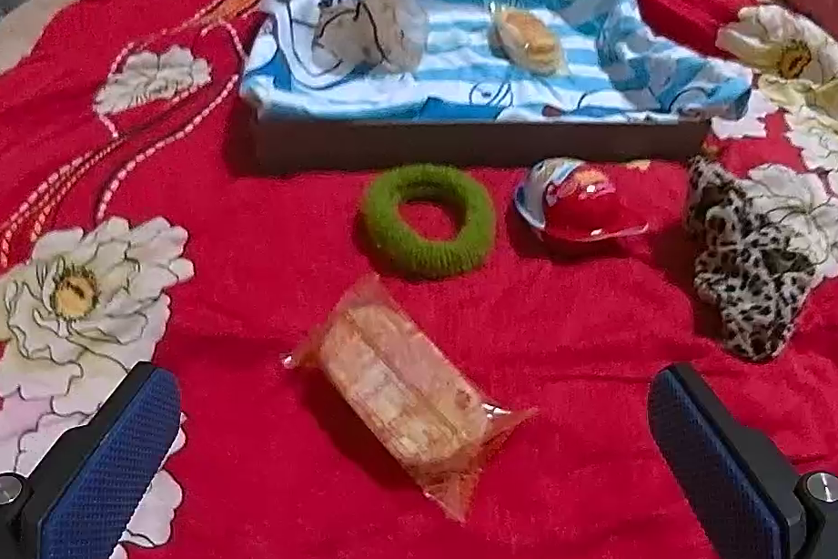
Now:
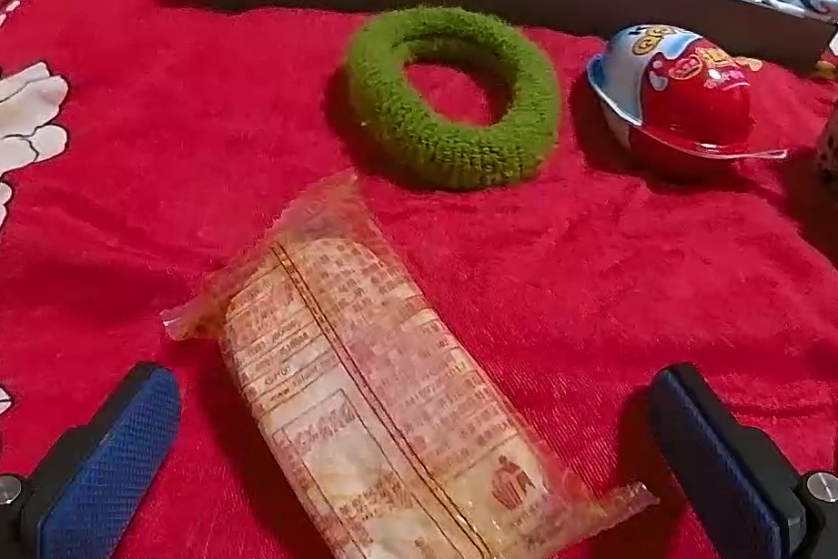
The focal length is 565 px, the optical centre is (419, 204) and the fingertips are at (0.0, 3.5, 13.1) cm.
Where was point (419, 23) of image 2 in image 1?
[405, 178]
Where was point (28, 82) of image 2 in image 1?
[159, 231]
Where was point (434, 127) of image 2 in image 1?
[419, 245]
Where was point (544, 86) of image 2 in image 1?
[484, 211]
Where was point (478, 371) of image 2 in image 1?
[450, 364]
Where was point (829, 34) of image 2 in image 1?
[704, 128]
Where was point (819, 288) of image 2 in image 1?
[672, 308]
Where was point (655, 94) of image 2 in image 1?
[550, 208]
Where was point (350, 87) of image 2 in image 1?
[368, 225]
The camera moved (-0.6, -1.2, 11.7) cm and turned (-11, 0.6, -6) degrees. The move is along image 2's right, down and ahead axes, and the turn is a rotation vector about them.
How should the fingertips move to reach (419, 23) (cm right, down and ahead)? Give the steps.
Same point in image 1: (405, 178)
Lens distortion: too large to triangulate
Depth ≈ 19.4 cm
Right of the camera ≈ 0.0 cm
Down from the camera ≈ -6.5 cm
Offset = (right, down, depth) - fingertips = (0.0, -6.5, 19.4) - (0.0, 3.5, 13.1) = (0.0, -10.0, 6.3) cm
Between the fingers? no
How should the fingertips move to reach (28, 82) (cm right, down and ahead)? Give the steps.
Same point in image 1: (159, 231)
Lens distortion: too large to triangulate
Depth ≈ 16.2 cm
Right of the camera ≈ -13.9 cm
Down from the camera ≈ -4.3 cm
Offset = (right, down, depth) - fingertips = (-13.9, -4.3, 16.2) - (0.0, 3.5, 13.1) = (-13.9, -7.8, 3.1) cm
Between the fingers? no
